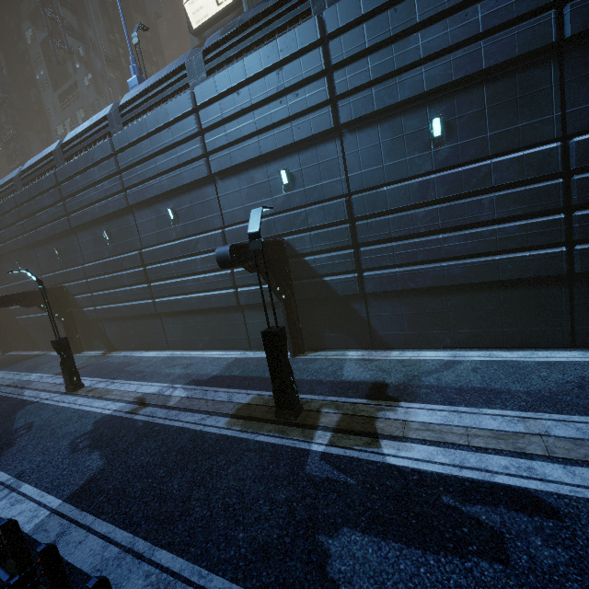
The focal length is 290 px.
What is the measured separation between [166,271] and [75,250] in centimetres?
873

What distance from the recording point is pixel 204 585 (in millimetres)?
4203

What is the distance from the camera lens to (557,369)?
793cm

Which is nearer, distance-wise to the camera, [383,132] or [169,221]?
[383,132]

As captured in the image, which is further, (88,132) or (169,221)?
(88,132)

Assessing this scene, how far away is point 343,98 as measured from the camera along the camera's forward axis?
1015 cm

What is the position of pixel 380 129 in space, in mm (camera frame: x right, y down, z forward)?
(2883, -5535, 9867)

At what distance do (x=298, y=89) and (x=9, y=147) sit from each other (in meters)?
53.0

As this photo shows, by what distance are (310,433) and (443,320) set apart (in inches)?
245

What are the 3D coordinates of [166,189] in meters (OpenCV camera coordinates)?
(-6.30, -5.17, 14.45)

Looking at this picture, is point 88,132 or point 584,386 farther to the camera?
point 88,132

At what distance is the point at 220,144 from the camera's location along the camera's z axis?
12531 millimetres

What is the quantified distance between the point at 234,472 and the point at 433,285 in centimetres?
816

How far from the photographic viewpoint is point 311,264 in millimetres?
11836

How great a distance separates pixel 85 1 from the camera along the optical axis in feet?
108

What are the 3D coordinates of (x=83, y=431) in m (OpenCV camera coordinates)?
(-6.78, 4.39, 9.45)

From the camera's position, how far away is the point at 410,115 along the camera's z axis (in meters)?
9.39

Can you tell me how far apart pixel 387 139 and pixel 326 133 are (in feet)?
7.26

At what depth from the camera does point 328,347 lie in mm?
12562

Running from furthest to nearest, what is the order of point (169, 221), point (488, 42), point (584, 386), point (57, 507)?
point (169, 221) → point (488, 42) → point (584, 386) → point (57, 507)

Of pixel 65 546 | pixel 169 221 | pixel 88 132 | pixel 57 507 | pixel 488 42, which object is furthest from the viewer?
pixel 88 132

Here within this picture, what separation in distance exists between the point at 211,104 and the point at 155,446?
42.8 ft

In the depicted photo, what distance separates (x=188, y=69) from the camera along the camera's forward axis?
12930 mm
